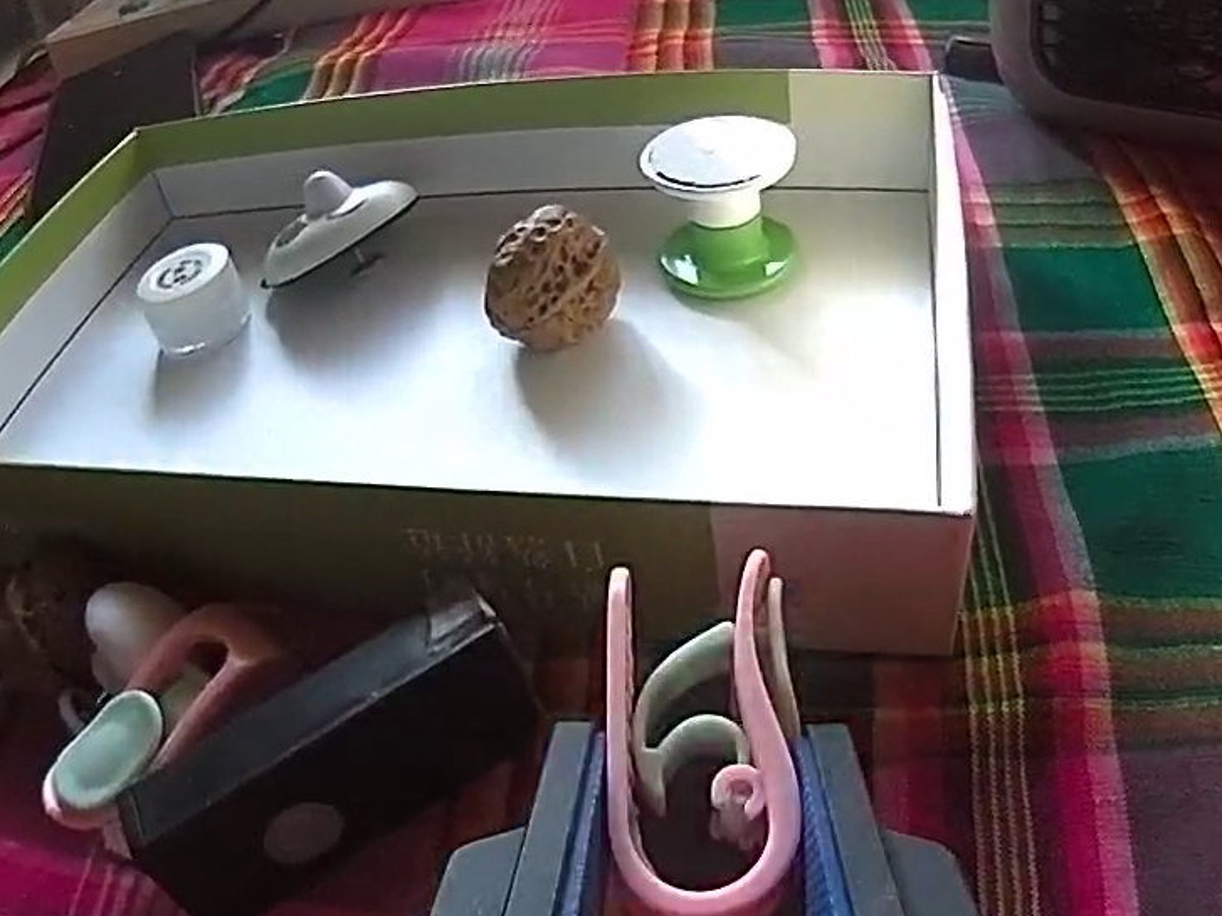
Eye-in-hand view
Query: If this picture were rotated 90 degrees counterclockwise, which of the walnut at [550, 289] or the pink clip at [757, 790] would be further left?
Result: The walnut.
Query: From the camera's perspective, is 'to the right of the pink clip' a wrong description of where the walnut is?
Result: Yes.
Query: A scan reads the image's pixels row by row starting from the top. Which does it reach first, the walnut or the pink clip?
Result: The walnut.
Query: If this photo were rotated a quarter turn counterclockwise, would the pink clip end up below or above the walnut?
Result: Above.
